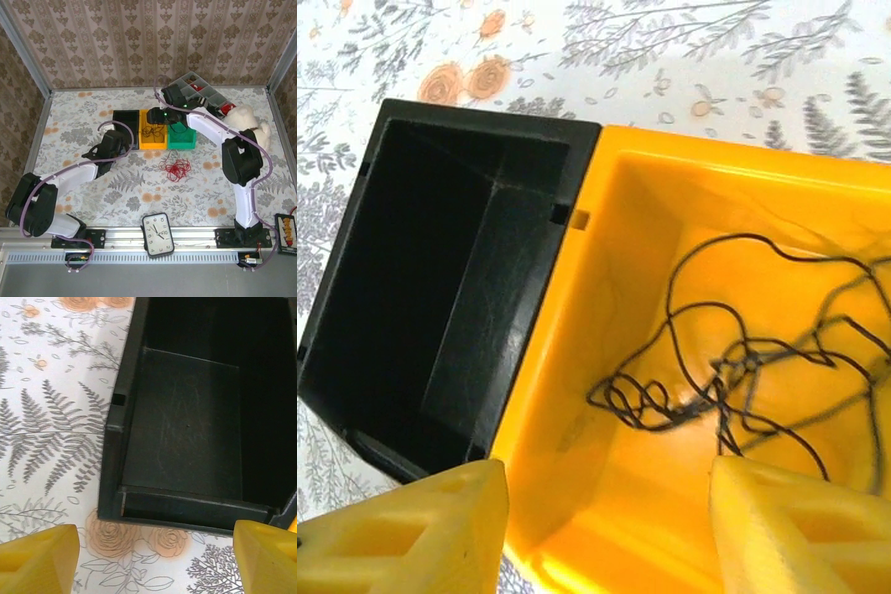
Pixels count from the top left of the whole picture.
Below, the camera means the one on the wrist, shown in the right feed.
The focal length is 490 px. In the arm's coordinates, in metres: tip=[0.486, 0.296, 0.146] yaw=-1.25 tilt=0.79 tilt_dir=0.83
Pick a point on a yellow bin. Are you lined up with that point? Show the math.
Yellow bin: at (612, 249)
Where the gripper would land if it went straight down: (735, 441)
Offset right in the picture: about -0.027 m
Offset up in the picture: about 0.070 m
Picture right, in the arm's axes = (cos(yaw), sin(yaw)) = (cos(-1.25), sin(-1.25)) = (0.315, -0.949)
Picture up, in the arm's axes = (-sin(yaw), cos(yaw)) = (0.949, 0.315)
Move = offset right * picture right + offset up * picture up = -0.027 * (0.315, -0.949) + 0.070 * (0.949, 0.315) = (0.058, 0.048) m
Target = tip + move = (0.486, 0.296) + (0.058, 0.048) = (0.544, 0.344) m
Length of the move = sqrt(0.058^2 + 0.048^2) = 0.075 m
Lined up (within 0.02 m)? 0.075 >= 0.02, so no
